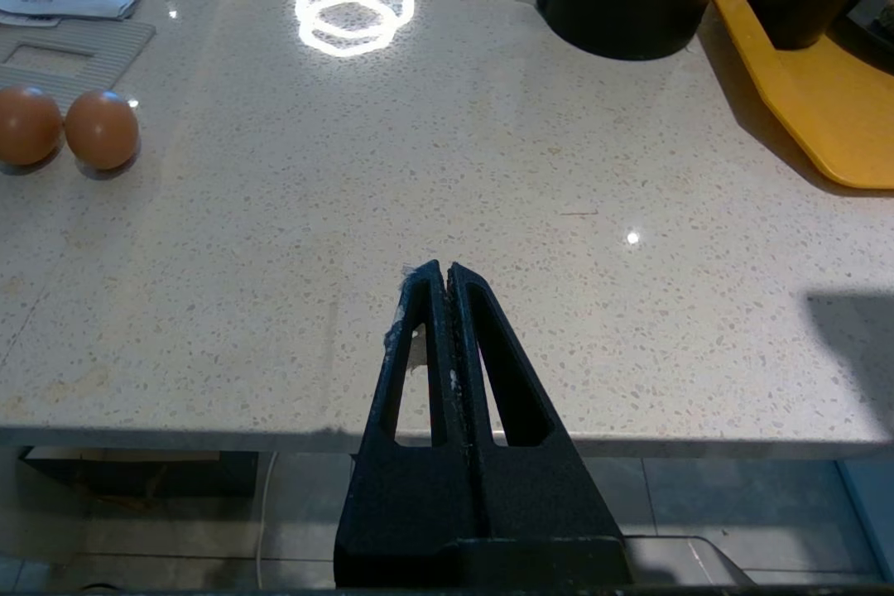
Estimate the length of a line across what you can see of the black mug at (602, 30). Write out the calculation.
Real size ≈ 11.5 cm
Edges: (553, 30), (695, 30)
Size in the image = 695 − 553 = 142 px
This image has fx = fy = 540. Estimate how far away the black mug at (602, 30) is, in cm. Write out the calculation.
Depth = focal length × real size ÷ size in the image = 540 × 11.5 ÷ 142 = 43.7 cm
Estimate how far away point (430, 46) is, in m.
0.46
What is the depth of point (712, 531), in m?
1.04
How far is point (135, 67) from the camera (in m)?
0.44
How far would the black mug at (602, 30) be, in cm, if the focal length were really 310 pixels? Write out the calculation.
Depth = focal length × real size ÷ size in the image = 310 × 11.5 ÷ 142 = 25.1 cm
